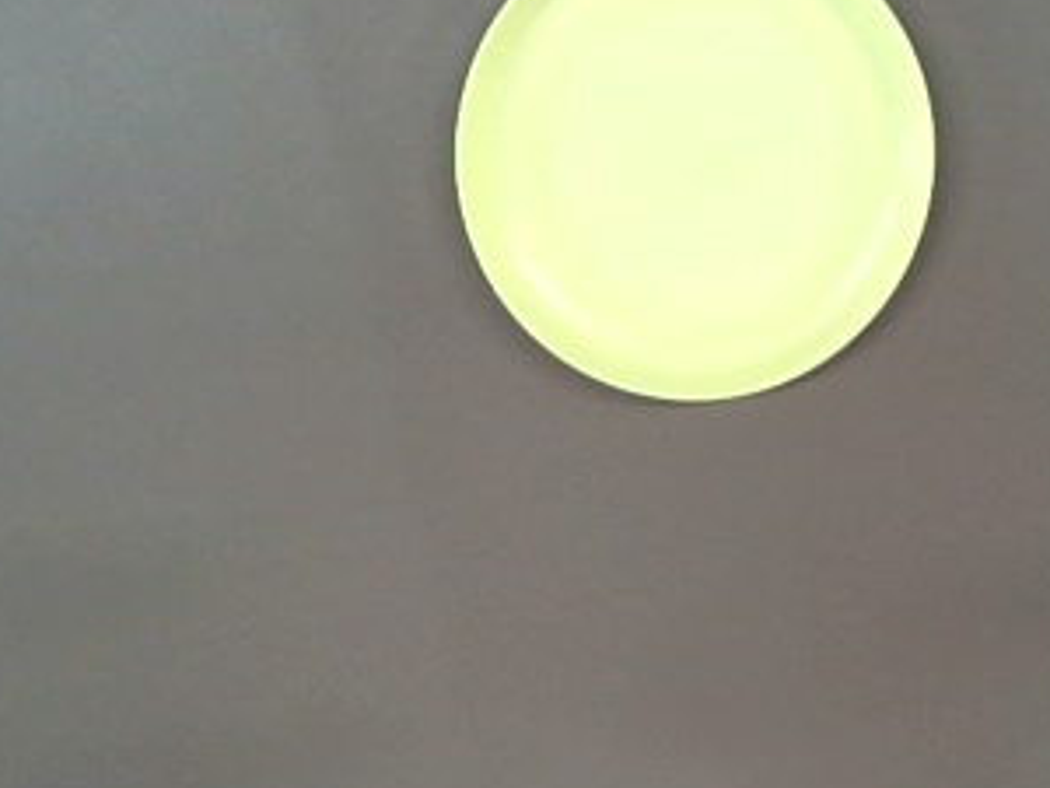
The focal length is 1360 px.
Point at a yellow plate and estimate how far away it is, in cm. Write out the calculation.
Location: (698, 120)
Edges: (456, 152), (932, 152)
Size in pixels = 932 - 456 = 476 px
Physical size ≈ 18.4 cm
Depth = focal length · physical size / size in pixels = 1360 · 18.4 / 476 = 52.6 cm
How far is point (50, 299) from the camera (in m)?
0.57
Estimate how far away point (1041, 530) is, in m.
0.58
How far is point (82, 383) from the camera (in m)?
0.58
